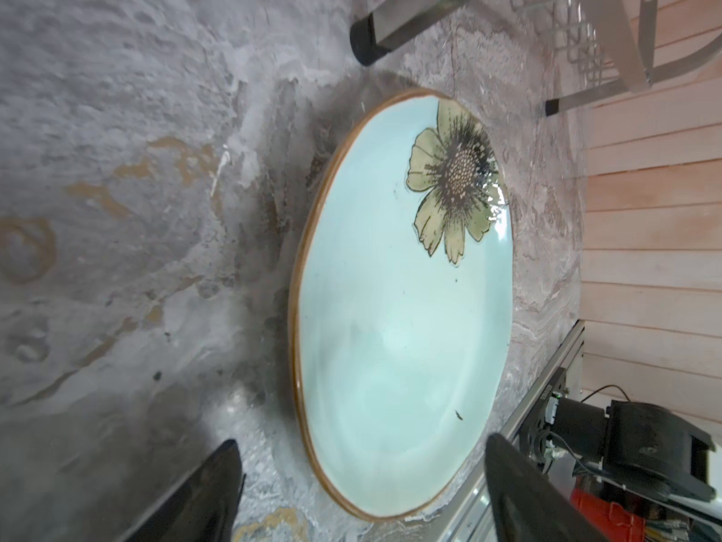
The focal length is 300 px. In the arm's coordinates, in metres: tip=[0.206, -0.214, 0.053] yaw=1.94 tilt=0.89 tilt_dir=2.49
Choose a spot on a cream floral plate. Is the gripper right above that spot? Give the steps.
Cream floral plate: at (403, 283)
Going straight down, the gripper lands at: (322, 424)
Offset right in the image ≈ 0.058 m
Offset up in the image ≈ 0.045 m
Image right, in the arm's axes = (cos(yaw), sin(yaw)) = (cos(1.94), sin(1.94)) = (-0.361, 0.933)
Image up, in the arm's axes = (-sin(yaw), cos(yaw)) = (-0.933, -0.361)
Move = offset right · image right + offset up · image up = 0.058 · (-0.361, 0.933) + 0.045 · (-0.933, -0.361) = (-0.063, 0.038) m
Target = tip + move = (0.206, -0.214) + (-0.063, 0.038) = (0.143, -0.176) m
Distance to move = √((-0.063)² + 0.038²) = 0.074 m
Lined up (within 0.02 m)? 0.074 ≥ 0.02, so no
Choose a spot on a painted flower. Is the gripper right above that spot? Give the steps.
Painted flower: at (454, 164)
Going straight down, the gripper lands at: (322, 424)
Offset right in the image ≈ 0.089 m
Offset up in the image ≈ 0.104 m
Image right, in the arm's axes = (cos(yaw), sin(yaw)) = (cos(1.94), sin(1.94)) = (-0.361, 0.933)
Image up, in the arm's axes = (-sin(yaw), cos(yaw)) = (-0.933, -0.361)
Move = offset right · image right + offset up · image up = 0.089 · (-0.361, 0.933) + 0.104 · (-0.933, -0.361) = (-0.129, 0.045) m
Target = tip + move = (0.206, -0.214) + (-0.129, 0.045) = (0.077, -0.169) m
Distance to move = √((-0.129)² + 0.045²) = 0.137 m
Lined up (within 0.02 m)? 0.137 ≥ 0.02, so no
